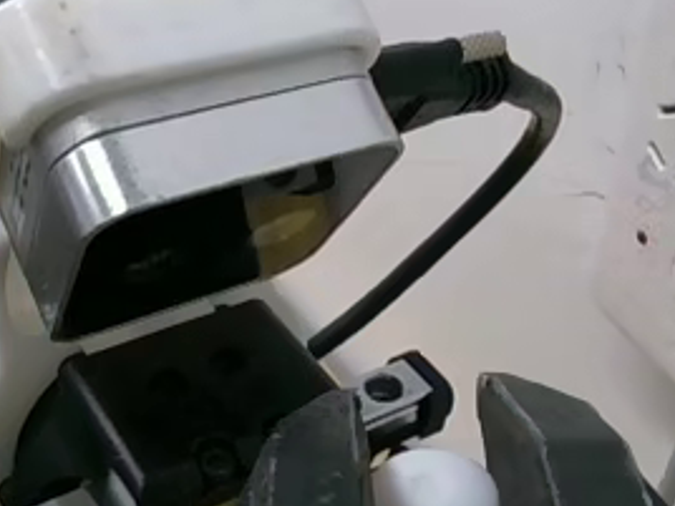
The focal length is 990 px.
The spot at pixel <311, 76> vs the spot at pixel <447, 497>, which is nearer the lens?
the spot at pixel <447, 497>
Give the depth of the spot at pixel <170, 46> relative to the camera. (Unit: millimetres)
109 mm
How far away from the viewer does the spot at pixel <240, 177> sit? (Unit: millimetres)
109 mm
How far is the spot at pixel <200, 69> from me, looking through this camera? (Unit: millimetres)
110 mm
